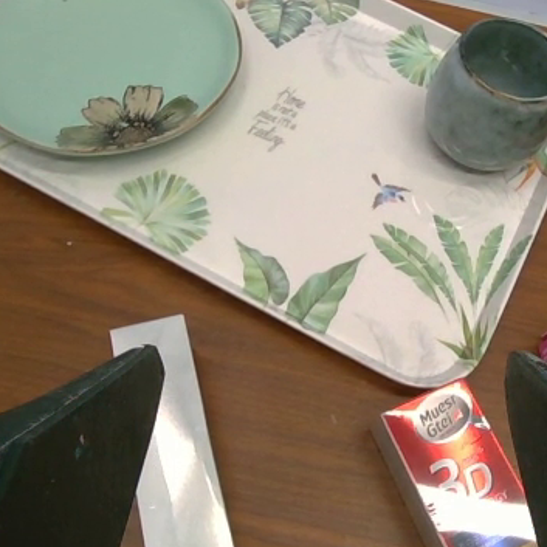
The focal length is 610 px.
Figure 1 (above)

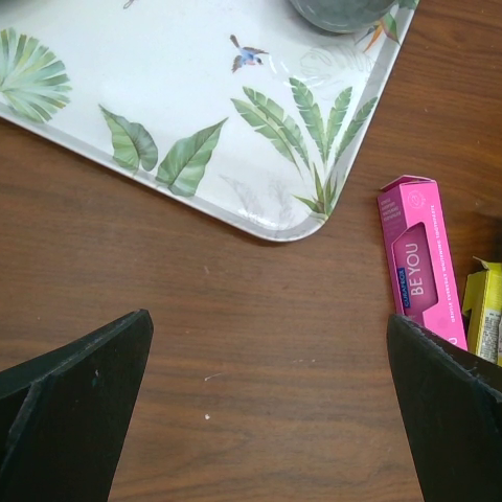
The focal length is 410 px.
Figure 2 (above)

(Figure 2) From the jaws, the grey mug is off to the right as seen in the photo.
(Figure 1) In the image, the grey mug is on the right.
